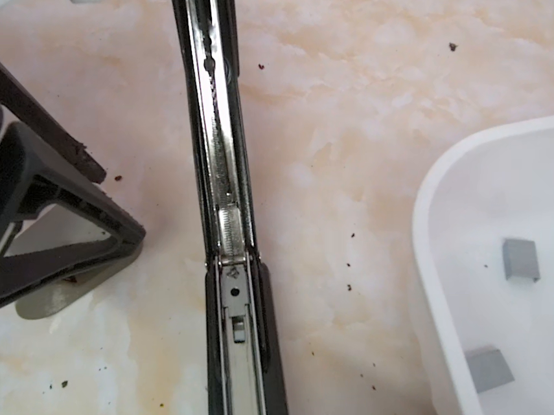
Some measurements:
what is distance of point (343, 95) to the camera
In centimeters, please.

27.5

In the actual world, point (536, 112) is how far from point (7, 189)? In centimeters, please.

27.2

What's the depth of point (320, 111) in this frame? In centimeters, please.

27.0

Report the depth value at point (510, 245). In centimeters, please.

21.4

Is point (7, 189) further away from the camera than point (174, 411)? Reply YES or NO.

NO

